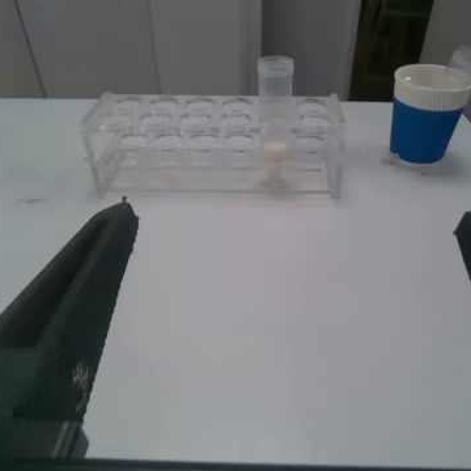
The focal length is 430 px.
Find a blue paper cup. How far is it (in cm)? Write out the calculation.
Location: (425, 117)
Edge pixels: (428, 165), (436, 66)
Apparent size = √((436 − 428)² + (165 − 66)²) = 99 px
Real size ≈ 10.3 cm
Distance from the camera = focal length × real size ÷ apparent size = 430 × 10.3 ÷ 99 = 44.7 cm
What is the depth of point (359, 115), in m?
0.561
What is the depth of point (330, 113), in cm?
40.7
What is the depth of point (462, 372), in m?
0.266
